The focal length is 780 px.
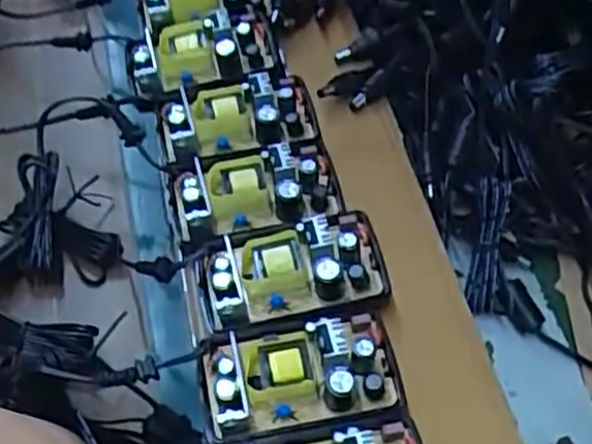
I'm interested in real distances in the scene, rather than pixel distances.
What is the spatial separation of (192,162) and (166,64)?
0.073 metres

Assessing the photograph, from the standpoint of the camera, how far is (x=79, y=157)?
0.472 metres

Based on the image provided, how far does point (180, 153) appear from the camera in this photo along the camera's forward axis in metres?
0.379

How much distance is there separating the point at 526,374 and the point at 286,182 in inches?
6.08

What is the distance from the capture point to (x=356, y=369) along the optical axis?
31.4cm

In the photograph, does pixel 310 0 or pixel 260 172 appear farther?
pixel 310 0

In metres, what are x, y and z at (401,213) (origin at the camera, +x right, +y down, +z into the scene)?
(0.051, -0.004, 0.377)

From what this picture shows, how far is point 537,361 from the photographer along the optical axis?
0.391 metres

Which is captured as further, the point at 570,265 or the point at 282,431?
the point at 570,265

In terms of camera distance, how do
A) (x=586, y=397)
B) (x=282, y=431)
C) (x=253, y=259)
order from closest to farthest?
(x=282, y=431) < (x=253, y=259) < (x=586, y=397)

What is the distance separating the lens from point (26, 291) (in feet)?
1.389

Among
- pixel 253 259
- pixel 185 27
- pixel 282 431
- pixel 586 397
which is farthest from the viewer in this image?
pixel 185 27

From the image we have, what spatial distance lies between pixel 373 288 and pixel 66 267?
17.8 cm

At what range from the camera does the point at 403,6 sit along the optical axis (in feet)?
1.496

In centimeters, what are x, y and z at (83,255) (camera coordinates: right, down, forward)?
(-11.5, 1.8, 41.7)

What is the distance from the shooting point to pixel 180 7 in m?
0.433

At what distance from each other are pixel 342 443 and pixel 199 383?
65 millimetres

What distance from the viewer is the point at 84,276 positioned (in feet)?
1.371

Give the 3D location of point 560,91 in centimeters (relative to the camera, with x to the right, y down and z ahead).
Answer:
(14.3, -7.1, 42.8)

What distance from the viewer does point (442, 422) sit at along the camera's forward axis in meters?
0.323

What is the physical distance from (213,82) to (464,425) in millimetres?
211

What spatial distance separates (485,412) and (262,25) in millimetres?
235

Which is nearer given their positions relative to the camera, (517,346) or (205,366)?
(205,366)
